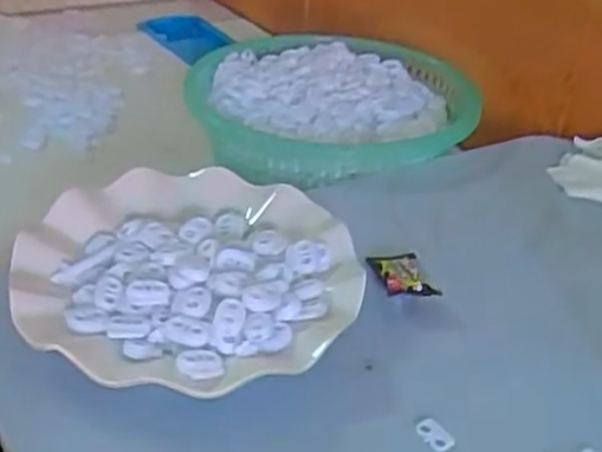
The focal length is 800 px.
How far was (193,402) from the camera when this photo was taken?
0.362 metres

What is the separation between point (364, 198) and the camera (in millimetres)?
574

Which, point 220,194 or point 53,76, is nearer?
point 220,194

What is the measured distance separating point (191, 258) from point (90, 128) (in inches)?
15.65

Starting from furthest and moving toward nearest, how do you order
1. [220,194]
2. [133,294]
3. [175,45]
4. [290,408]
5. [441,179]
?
[175,45]
[441,179]
[220,194]
[133,294]
[290,408]

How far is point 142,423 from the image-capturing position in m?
0.363

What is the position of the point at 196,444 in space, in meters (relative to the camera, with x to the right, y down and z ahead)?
(-0.047, 0.098, 0.360)

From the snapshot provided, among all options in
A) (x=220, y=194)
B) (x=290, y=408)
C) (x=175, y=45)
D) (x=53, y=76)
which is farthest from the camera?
(x=175, y=45)

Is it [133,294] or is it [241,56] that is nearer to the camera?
[133,294]

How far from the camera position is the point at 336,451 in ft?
1.208

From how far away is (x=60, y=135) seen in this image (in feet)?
2.601

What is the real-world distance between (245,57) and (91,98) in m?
0.202

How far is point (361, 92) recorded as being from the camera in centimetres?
67.8

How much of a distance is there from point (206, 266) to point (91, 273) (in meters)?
0.062

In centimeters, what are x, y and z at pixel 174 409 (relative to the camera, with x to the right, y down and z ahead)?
(-5.7, 8.3, 36.1)

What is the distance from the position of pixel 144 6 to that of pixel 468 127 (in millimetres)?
725

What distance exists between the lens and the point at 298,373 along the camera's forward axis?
37.9cm

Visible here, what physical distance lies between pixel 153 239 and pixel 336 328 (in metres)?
0.121

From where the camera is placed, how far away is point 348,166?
1.898 ft

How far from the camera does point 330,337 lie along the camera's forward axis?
397mm

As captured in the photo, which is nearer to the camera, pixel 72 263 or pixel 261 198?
pixel 72 263

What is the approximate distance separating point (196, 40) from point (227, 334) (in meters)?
0.764

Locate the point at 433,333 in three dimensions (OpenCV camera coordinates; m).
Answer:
(0.073, 0.059, 0.442)
